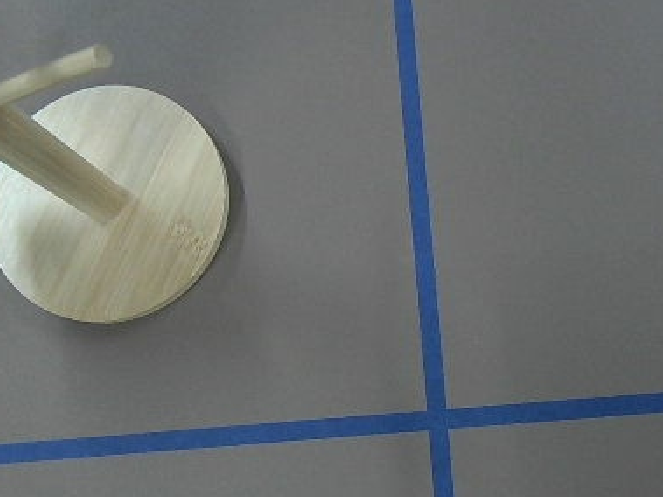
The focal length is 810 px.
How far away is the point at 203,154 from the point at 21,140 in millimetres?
115

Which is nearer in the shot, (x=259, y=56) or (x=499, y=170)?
(x=499, y=170)

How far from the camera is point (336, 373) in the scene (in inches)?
16.37

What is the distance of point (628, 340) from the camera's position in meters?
0.400

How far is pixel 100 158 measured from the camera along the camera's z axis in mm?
441

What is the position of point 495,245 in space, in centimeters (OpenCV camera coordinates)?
(8.6, -0.1, 41.9)

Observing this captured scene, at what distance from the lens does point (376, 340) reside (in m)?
0.417

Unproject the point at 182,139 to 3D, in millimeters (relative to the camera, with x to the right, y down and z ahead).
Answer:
(-77, -57, 438)

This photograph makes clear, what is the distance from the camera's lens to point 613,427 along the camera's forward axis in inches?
15.44

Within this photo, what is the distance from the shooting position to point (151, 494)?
41.5cm

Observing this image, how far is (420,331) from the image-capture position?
0.415 metres

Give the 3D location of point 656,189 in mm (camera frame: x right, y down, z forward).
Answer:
(169, -31, 414)

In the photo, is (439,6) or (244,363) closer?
(244,363)

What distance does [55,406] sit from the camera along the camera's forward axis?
432mm

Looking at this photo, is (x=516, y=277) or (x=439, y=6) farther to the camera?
(x=439, y=6)

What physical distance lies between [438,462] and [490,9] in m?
0.245

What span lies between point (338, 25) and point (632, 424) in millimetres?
263

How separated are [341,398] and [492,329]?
0.085 m

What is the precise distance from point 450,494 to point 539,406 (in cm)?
6.3

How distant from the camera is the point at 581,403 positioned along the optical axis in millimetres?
397

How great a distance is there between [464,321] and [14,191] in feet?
0.801
